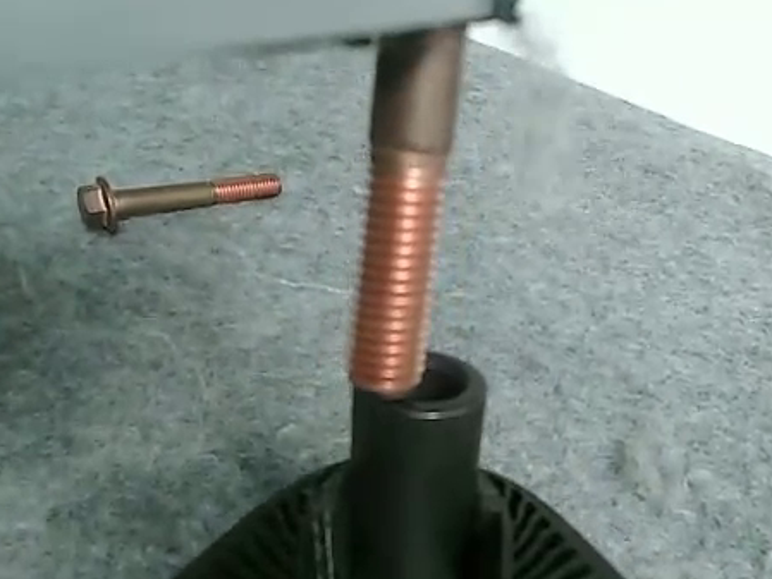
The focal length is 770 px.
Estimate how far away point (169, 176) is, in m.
0.311
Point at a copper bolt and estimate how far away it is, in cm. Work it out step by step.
Position in the image: (105, 207)
Edges: (78, 205), (241, 202)
Apparent span = √((241 − 78)² + (205 − 202)²) = 163 px
Real span ≈ 5.8 cm
Distance = focal length × real span / apparent span = 770 × 5.8 / 163 = 27.4 cm
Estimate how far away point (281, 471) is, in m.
0.222
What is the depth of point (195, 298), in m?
0.265
